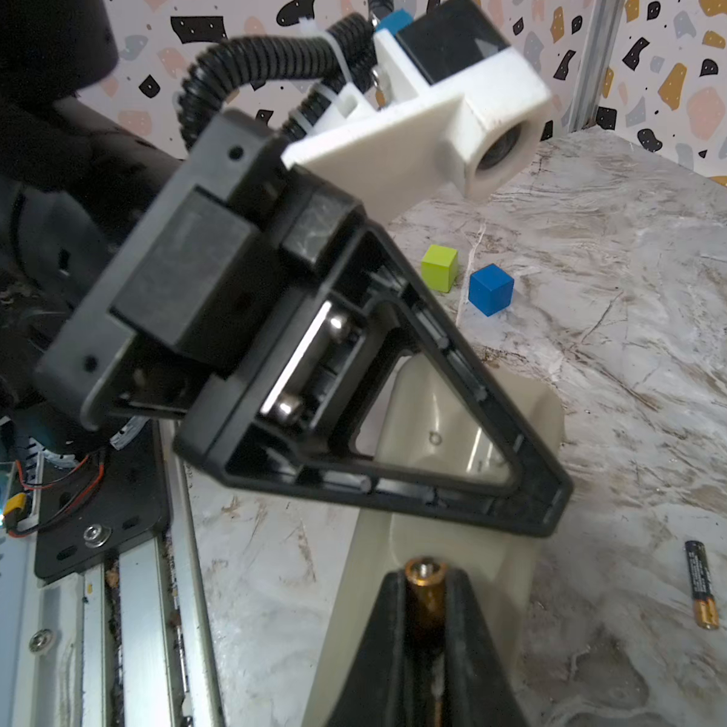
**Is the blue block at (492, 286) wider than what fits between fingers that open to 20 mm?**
Yes

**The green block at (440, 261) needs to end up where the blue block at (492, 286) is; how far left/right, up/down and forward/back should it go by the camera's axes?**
47 mm right, 27 mm down, 26 mm back

